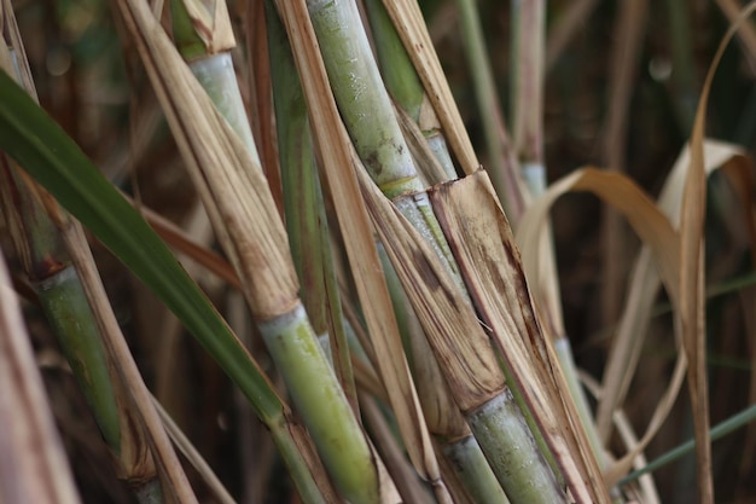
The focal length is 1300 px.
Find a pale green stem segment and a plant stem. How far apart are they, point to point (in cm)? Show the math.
Pale green stem segment: pixel (81, 346), depth ≈ 73.2 cm
Plant stem: pixel (513, 452), depth ≈ 67.0 cm
Gap across the image ≈ 24.2 cm
Depth gap = 73.2 − 67.0 = 6.2 cm
Straight-line distance = √(gap across the image² + depth gap²) = √(24.2² + 6.2²) = 25.0 cm
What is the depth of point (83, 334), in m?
0.732
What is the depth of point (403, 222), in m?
0.667
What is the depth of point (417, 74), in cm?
70.2
